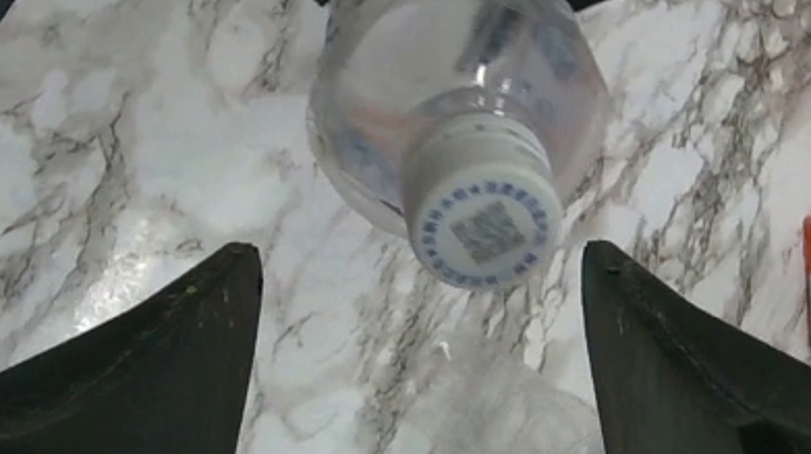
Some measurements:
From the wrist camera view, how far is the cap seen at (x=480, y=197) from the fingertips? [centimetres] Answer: 1.6 centimetres.
